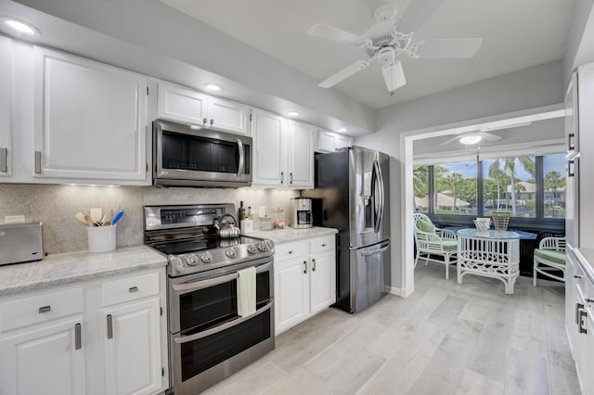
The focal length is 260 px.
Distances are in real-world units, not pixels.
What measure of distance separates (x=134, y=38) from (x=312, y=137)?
201cm

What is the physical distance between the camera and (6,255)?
1476 millimetres

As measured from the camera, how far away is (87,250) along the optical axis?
6.15ft

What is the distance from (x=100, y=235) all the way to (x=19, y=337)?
0.71 m

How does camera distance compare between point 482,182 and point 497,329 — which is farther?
point 482,182

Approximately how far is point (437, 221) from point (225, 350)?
5225mm

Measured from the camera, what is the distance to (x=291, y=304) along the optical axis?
251 centimetres

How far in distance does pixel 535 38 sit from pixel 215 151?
8.95ft

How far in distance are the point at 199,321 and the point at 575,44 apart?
3086 mm

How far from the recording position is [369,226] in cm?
309

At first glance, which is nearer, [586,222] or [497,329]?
[586,222]

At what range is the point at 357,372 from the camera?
1986 mm

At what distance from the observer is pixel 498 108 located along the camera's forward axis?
2719mm

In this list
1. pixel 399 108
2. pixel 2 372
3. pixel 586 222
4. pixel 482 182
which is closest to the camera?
pixel 2 372

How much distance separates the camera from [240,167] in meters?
2.35

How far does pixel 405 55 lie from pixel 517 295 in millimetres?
3416

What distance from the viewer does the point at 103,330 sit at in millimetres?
1456

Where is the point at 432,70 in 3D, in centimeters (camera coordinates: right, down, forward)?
(135, -126, 260)

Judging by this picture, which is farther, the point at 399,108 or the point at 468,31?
the point at 399,108

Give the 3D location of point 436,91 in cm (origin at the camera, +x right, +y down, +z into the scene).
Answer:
(166, -126, 310)

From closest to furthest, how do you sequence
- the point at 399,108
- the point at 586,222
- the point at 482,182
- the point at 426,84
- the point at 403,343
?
the point at 586,222 → the point at 403,343 → the point at 426,84 → the point at 399,108 → the point at 482,182

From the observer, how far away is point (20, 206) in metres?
1.68

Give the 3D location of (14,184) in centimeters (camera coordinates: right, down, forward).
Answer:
(-180, -8, 166)
